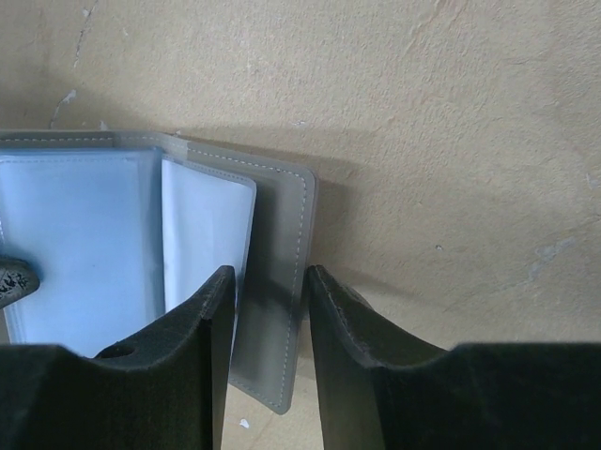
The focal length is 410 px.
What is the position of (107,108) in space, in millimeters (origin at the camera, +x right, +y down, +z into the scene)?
(-86, -52, 175)

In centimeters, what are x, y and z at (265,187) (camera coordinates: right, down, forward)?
(-1.4, -1.4, 15.9)

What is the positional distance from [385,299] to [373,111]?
76 mm

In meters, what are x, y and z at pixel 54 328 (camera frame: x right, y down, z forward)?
(-0.104, 0.044, 0.165)

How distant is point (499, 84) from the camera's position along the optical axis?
0.137 metres

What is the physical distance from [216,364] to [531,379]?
7.7cm

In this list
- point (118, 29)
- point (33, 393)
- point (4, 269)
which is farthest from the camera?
point (118, 29)

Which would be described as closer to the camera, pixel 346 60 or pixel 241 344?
pixel 346 60

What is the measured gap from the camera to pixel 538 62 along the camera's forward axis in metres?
0.133

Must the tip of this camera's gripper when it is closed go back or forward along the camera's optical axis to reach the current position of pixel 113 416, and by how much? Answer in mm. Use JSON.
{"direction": "back", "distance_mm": 105}

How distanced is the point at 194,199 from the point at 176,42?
6.2cm

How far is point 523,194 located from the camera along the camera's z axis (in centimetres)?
14.6

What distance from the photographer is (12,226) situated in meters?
0.144

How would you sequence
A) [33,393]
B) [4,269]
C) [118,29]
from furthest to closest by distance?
[118,29] > [4,269] > [33,393]

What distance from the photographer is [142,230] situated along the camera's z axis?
0.560 feet

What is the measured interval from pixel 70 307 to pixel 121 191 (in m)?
0.054

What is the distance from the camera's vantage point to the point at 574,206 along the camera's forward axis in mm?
143

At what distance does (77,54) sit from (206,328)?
149 millimetres

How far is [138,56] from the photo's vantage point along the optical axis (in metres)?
0.165

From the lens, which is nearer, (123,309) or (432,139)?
(432,139)

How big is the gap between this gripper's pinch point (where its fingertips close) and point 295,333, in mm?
37

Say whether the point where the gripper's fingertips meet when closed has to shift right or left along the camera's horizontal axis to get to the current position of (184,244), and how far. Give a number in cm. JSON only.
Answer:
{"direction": "left", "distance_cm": 3.8}

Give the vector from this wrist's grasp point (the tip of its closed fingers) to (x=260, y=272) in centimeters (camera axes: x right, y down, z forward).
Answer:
(-0.6, 0.2, 1.9)

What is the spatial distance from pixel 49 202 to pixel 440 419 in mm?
156

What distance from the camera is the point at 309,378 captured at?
19.4 cm

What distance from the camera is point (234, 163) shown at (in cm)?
16.1

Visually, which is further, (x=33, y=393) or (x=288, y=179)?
(x=288, y=179)
